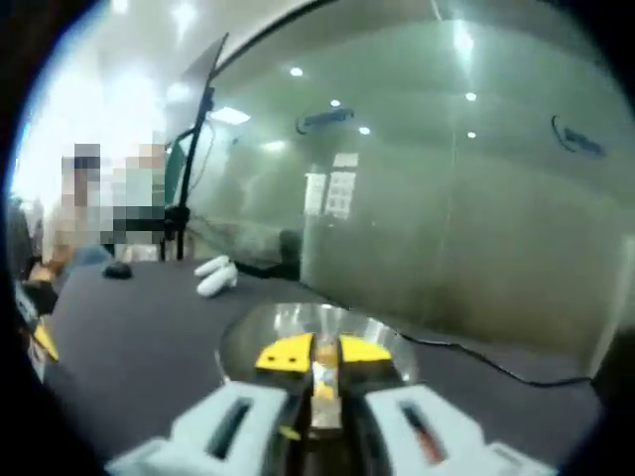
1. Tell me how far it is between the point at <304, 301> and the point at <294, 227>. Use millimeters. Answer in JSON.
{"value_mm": 279}
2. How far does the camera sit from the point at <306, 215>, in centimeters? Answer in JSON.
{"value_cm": 65.2}
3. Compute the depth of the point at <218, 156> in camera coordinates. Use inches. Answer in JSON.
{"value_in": 40.4}
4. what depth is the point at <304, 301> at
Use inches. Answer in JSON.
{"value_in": 19.4}
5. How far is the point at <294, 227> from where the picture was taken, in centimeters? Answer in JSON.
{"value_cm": 68.7}
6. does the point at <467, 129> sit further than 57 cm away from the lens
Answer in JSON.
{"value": false}
